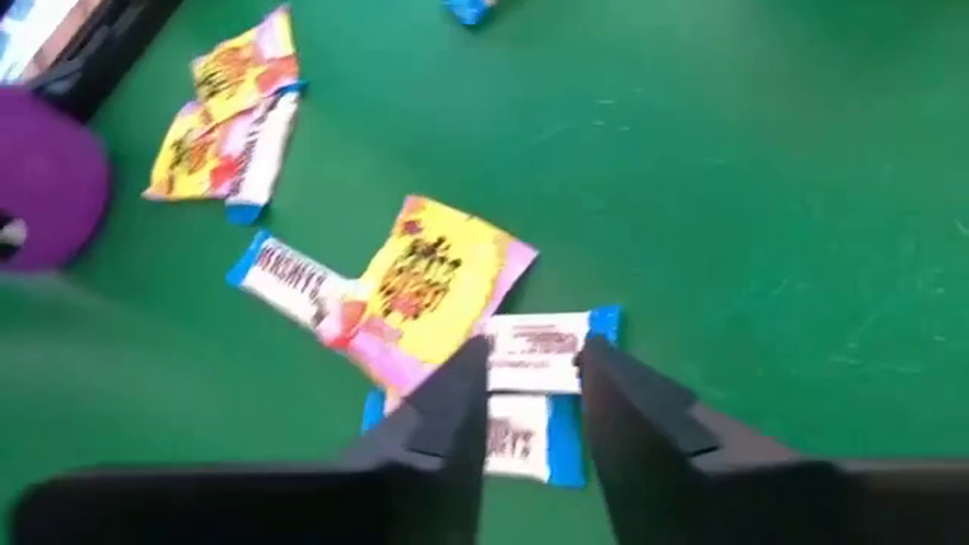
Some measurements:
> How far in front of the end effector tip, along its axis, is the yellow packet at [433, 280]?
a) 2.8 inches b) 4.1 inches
b
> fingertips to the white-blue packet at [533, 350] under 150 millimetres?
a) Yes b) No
a
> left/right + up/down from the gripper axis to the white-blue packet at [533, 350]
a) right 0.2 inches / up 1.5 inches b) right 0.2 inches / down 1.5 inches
b
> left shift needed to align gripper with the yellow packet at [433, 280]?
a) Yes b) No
a
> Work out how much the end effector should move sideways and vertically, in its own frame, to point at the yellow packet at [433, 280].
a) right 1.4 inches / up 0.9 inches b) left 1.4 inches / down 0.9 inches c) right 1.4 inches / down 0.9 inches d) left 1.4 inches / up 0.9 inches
b
